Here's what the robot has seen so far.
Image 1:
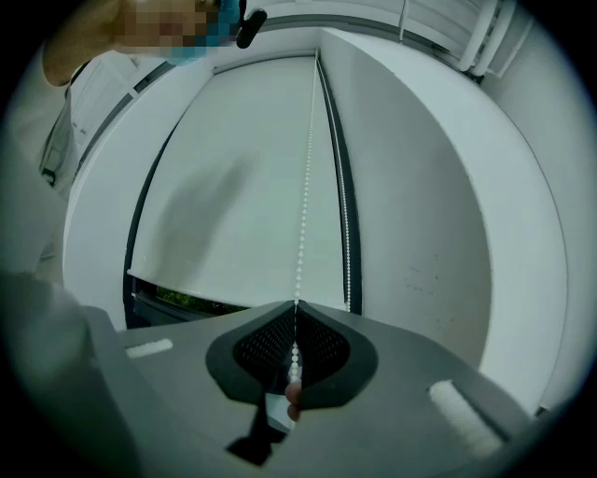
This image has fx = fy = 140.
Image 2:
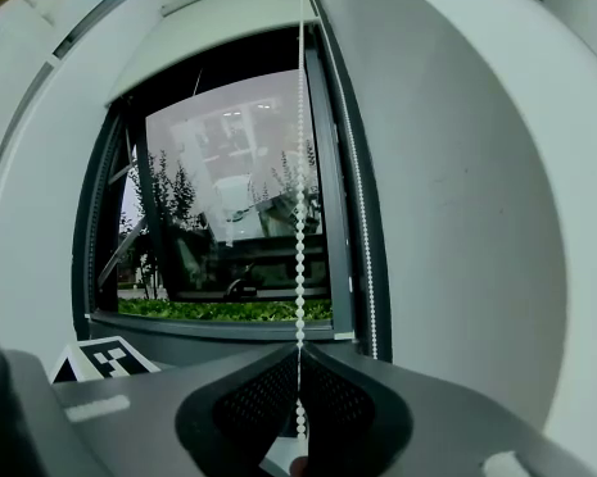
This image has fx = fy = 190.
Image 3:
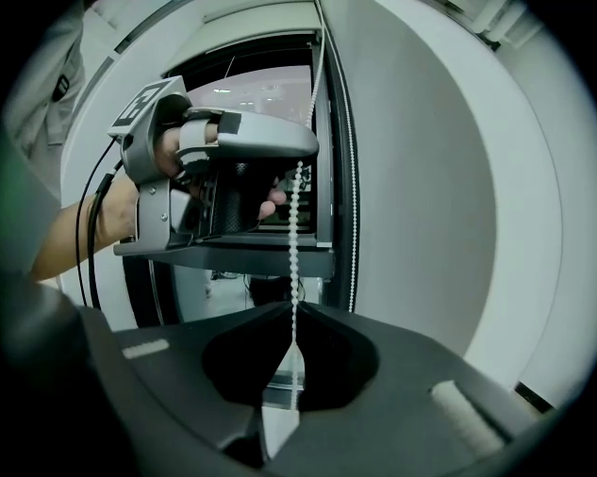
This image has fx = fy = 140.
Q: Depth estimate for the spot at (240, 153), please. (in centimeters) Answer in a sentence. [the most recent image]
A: The distance from the camera to the spot at (240, 153) is 8.4cm.
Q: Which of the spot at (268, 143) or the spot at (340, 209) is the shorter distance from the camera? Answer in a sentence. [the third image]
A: For the spot at (268, 143) versus the spot at (340, 209), closer to the camera is the spot at (268, 143).
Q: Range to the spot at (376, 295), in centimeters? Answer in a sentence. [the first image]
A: The z-distance from the camera to the spot at (376, 295) is 19.2cm.
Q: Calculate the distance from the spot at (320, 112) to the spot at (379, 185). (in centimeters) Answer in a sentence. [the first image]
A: The spot at (379, 185) lies at a distance from the spot at (320, 112) of about 36.8cm.
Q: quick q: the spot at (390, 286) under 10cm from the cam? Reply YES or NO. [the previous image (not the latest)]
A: NO
